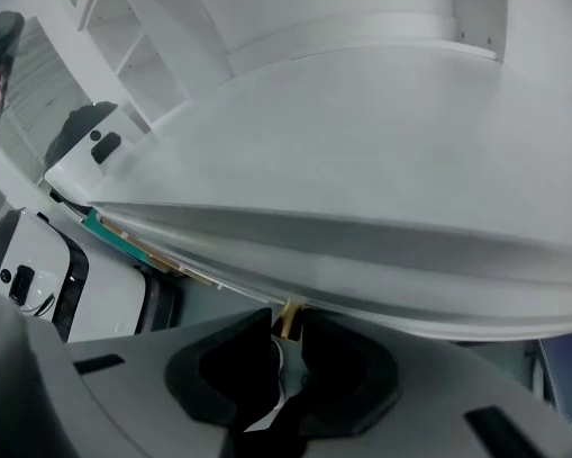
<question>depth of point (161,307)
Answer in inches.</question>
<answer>32.5 in</answer>
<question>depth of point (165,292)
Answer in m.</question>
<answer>0.893 m</answer>
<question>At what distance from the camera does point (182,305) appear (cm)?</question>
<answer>96.2 cm</answer>
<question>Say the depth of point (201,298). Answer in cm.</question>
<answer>95.0 cm</answer>
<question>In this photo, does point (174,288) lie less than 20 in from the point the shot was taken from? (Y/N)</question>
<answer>N</answer>
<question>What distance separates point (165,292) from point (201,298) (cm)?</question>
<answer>23.4 cm</answer>
